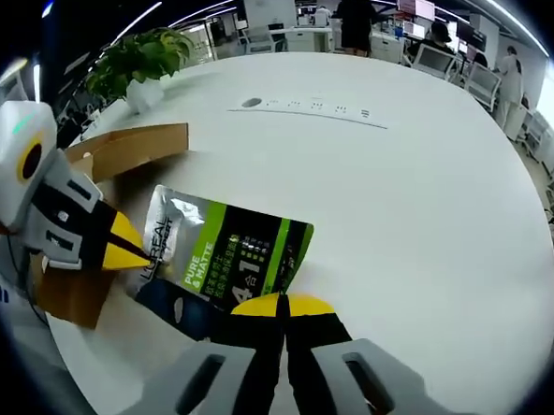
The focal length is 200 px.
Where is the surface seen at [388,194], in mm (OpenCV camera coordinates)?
(116, -13, 182)

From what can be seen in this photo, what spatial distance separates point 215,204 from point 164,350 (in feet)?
0.47

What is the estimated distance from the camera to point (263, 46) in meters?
2.29

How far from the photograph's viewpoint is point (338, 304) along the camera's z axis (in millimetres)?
132

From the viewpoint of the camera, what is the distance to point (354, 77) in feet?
1.32

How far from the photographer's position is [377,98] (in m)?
0.32

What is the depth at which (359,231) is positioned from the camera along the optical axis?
0.16 m

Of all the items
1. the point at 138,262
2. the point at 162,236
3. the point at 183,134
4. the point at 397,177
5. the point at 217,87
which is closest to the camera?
the point at 138,262

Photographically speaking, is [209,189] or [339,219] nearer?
[339,219]

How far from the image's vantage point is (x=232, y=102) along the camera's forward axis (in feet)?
1.20

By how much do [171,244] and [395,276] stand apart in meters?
0.19

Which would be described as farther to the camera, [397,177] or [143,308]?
[397,177]

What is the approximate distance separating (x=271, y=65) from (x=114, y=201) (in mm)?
591

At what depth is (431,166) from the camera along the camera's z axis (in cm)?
19.6

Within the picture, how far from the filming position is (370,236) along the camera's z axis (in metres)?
0.16

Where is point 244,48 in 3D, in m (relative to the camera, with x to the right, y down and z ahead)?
(-0.710, -3.374, 3.122)

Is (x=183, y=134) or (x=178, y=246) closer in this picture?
(x=178, y=246)

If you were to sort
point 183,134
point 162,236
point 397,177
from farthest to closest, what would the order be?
point 183,134 > point 397,177 > point 162,236

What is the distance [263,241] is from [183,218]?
0.246 ft

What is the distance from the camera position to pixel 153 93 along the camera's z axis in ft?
1.60

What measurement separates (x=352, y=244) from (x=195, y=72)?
0.97 metres

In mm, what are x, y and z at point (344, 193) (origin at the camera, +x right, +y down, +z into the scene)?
(69, -15, 191)

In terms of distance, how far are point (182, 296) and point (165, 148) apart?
0.18 meters
